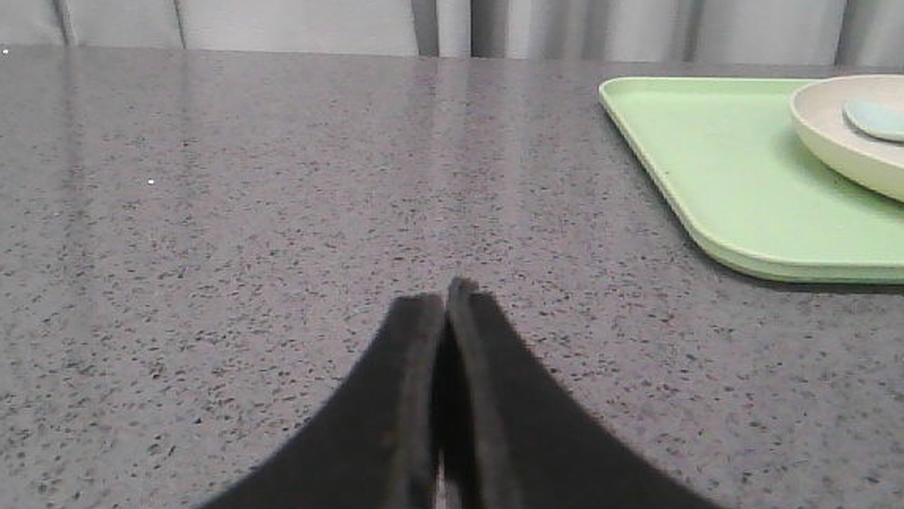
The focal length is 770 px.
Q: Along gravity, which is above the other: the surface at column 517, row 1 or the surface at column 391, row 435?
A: The surface at column 391, row 435
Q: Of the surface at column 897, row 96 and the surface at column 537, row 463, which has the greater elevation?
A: The surface at column 537, row 463
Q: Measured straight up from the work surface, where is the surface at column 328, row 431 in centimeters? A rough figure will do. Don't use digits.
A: Eleven centimetres
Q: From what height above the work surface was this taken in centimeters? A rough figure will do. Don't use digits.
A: Sixteen centimetres
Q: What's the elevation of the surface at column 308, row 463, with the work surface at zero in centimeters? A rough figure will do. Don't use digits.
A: Eleven centimetres
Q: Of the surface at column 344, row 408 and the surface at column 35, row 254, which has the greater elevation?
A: The surface at column 344, row 408
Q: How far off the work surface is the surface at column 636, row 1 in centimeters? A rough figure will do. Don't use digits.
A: Five centimetres
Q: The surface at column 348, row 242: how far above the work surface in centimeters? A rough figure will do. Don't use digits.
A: Zero centimetres
